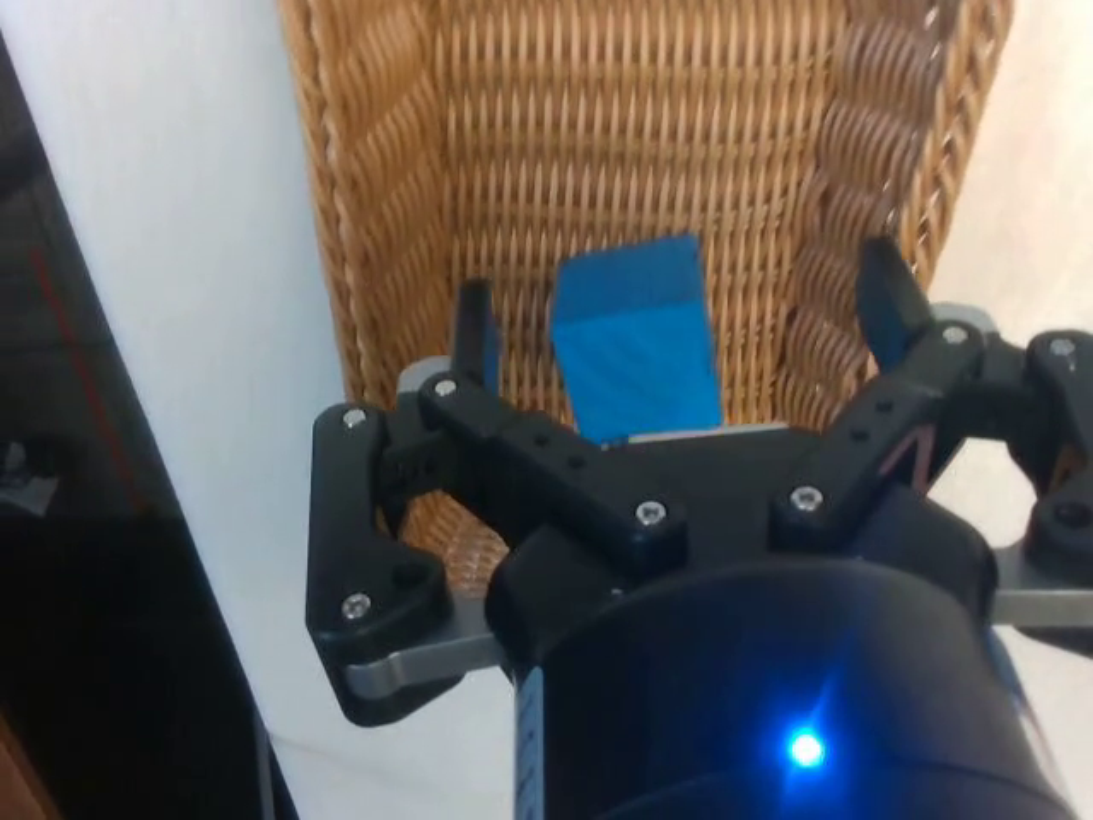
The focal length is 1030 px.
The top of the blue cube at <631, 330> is 7.2 cm above the table.
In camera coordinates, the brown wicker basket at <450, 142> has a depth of 35.2 cm.
